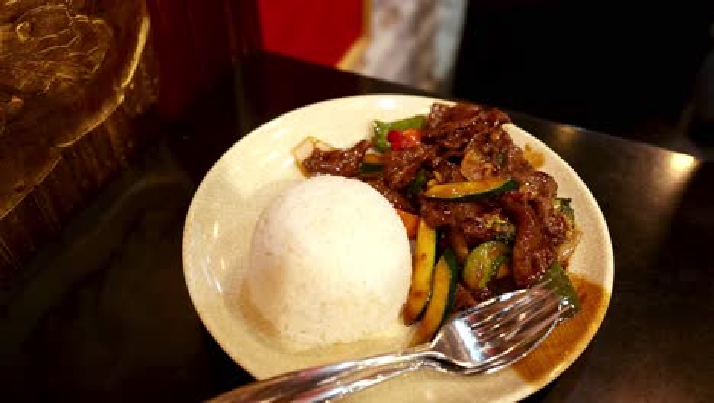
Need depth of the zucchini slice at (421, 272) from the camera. Roughly 51.0 centimeters.
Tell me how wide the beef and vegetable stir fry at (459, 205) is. Roughly 11.6 centimeters.
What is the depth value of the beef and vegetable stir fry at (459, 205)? Roughly 52.5 centimeters.
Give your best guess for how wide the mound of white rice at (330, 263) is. Roughly 8.8 centimeters.
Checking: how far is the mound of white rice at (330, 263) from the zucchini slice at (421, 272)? Roughly 5.5 centimeters.
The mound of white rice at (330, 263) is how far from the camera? Roughly 48.5 centimeters.
